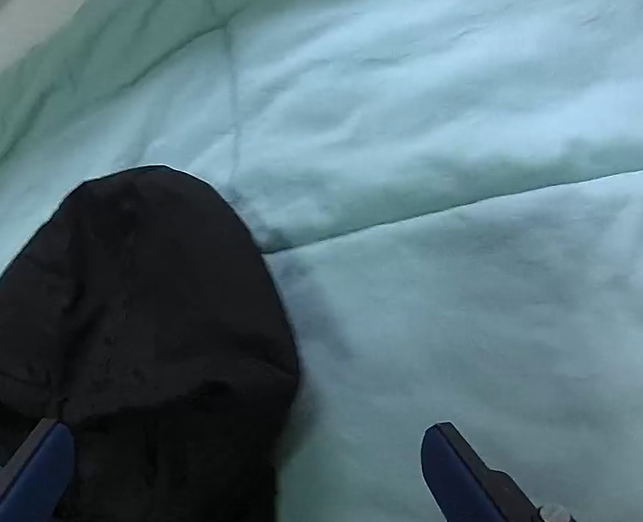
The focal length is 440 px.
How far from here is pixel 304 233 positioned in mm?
264

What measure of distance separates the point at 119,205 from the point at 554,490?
0.968 feet

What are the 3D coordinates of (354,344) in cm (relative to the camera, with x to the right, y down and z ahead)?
(1.8, 4.4, 23.2)

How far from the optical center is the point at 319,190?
268 millimetres

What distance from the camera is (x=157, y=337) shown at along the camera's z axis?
216 millimetres

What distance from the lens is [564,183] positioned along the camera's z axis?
21.4 centimetres

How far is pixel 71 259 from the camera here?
25.5cm

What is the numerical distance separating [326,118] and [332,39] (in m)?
0.08

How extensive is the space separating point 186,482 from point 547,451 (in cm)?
17.5

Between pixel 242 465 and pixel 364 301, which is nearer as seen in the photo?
pixel 242 465

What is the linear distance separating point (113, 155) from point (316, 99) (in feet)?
0.62

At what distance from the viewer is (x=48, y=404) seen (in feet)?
0.73

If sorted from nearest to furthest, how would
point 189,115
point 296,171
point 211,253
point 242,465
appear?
point 242,465 → point 211,253 → point 296,171 → point 189,115

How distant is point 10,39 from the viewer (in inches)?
14.27

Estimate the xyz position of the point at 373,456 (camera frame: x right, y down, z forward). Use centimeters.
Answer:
(2.8, 9.6, 20.2)

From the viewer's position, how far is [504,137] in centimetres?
23.5

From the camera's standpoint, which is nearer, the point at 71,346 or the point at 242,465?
the point at 242,465

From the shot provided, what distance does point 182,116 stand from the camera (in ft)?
1.10

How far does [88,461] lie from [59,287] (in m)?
0.12

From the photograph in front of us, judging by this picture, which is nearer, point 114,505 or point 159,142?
point 114,505

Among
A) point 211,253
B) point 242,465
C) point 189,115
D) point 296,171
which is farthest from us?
point 189,115

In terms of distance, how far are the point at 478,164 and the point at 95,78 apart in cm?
35.5

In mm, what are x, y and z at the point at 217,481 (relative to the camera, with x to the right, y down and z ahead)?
(-45, 100, 177)
